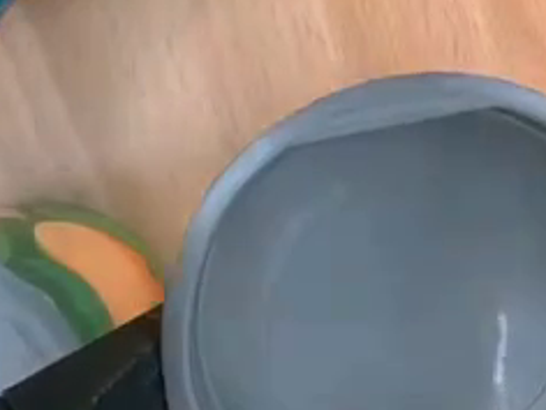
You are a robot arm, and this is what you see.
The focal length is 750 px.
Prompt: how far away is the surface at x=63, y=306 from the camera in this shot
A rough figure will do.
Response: 5 inches

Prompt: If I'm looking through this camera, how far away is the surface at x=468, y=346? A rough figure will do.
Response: 4 inches

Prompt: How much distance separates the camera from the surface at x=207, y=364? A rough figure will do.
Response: 4 inches

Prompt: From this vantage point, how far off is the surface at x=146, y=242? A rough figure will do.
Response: 7 inches

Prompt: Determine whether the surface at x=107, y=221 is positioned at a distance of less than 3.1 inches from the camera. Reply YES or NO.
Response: NO

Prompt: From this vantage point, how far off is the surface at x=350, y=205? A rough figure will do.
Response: 4 inches

